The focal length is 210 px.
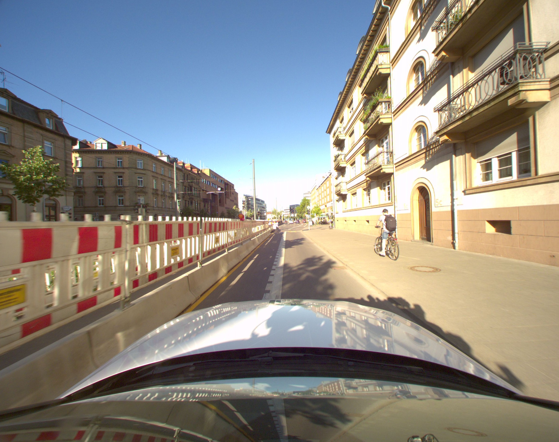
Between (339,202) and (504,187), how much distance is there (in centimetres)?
2189

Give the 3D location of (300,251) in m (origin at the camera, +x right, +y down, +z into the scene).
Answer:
(0.82, 1.53, 10.12)

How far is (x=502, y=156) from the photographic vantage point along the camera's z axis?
6.82 meters

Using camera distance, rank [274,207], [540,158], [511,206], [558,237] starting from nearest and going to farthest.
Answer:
[558,237], [540,158], [511,206], [274,207]

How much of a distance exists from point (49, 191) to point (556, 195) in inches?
889

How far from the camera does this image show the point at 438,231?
9.62 m

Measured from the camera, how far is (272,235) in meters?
20.5

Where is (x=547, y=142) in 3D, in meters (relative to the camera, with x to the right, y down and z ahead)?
(6.91, -1.98, 5.46)

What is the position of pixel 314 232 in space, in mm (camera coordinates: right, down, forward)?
(3404, 1392, 23068)

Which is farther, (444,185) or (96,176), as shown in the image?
(96,176)

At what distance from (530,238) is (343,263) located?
520 centimetres

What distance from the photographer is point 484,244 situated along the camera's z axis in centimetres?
733

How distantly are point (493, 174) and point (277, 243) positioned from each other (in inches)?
418

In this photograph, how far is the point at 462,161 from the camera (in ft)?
26.8

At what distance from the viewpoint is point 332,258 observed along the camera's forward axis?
27.6 feet

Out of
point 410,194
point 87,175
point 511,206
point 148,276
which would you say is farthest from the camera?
point 87,175

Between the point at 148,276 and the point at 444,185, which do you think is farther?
the point at 444,185

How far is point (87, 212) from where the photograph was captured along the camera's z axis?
39844 millimetres

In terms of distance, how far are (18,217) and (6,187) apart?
3088 mm

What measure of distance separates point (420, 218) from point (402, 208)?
1.42m

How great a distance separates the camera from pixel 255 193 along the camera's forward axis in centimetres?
2865

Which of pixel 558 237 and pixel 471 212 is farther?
pixel 471 212

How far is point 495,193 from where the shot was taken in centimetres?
691
